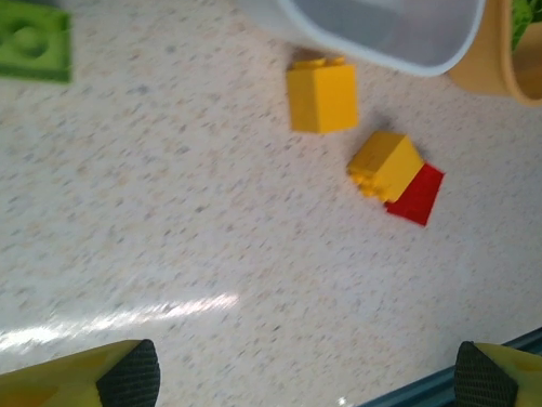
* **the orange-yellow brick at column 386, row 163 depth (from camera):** 28.6 centimeters
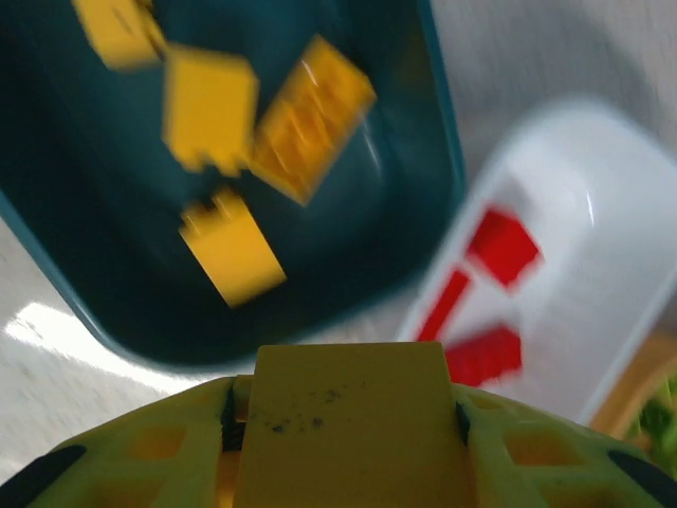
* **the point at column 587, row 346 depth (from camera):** 30.2 centimeters
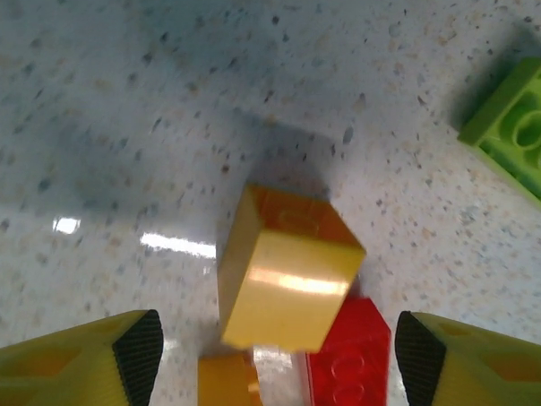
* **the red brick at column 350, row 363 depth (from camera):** 12.7 centimeters
